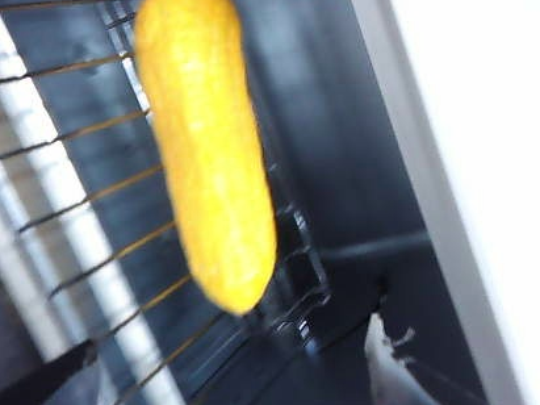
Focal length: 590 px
To aim at the corn, must I shift up or down in what my camera sees? Answer: Up.
What's the remaining forward stroke to the corn (centimeters)? Answer: About 12 cm.
can u tell if the corn is left or right of gripper Answer: Left.
